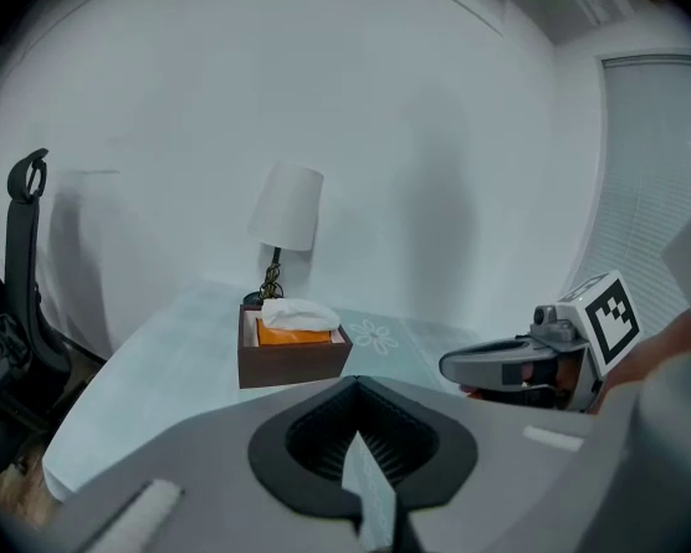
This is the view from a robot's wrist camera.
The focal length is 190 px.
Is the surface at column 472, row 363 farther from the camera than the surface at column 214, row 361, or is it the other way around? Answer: The surface at column 214, row 361
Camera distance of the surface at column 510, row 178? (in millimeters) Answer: 567 mm
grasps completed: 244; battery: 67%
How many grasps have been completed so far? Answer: 244 grasps have been completed so far.
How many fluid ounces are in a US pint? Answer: 16 US fluid ounces
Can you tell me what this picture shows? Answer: It shows a white-shaded lamp and a brown box of tissues on a pale table against a white wall, with a hand-held gripper device on the right and part of another gripper in the foreground.
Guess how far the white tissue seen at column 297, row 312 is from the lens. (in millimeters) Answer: 318 mm
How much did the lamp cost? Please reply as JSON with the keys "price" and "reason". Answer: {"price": null, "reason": "The photo doesn't show what the lamp cost, so I can't tell."}
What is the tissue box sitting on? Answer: A pale blue-green covered table
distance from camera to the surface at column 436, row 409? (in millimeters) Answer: 57 mm
